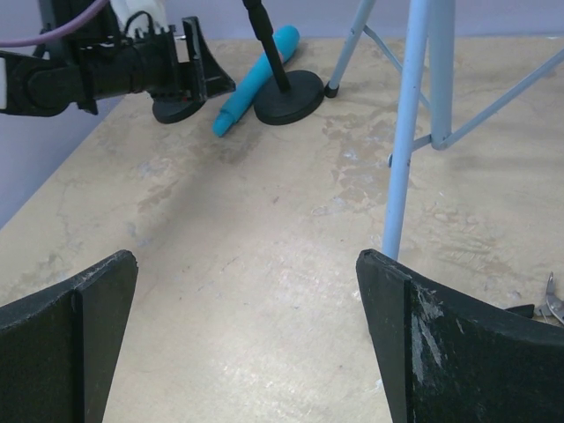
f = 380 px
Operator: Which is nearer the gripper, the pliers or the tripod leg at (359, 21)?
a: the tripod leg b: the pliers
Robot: b
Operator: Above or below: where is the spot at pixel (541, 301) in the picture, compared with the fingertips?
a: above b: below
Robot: b
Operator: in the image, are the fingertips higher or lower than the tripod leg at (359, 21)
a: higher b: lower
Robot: b
